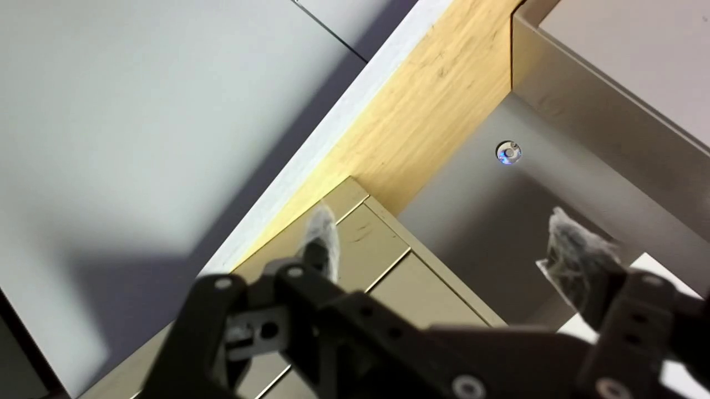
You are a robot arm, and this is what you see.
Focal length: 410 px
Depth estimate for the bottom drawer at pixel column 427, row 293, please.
50.5 centimetres
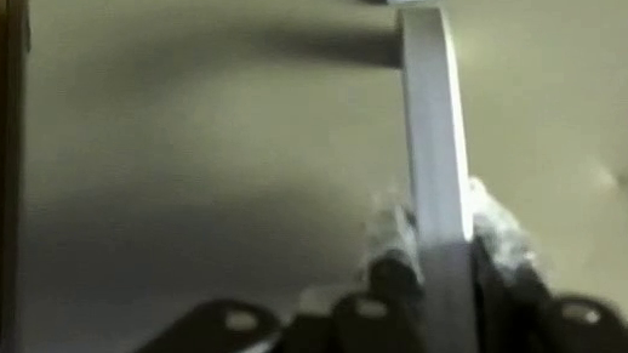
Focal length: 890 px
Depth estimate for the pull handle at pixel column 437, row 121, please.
17.1 centimetres
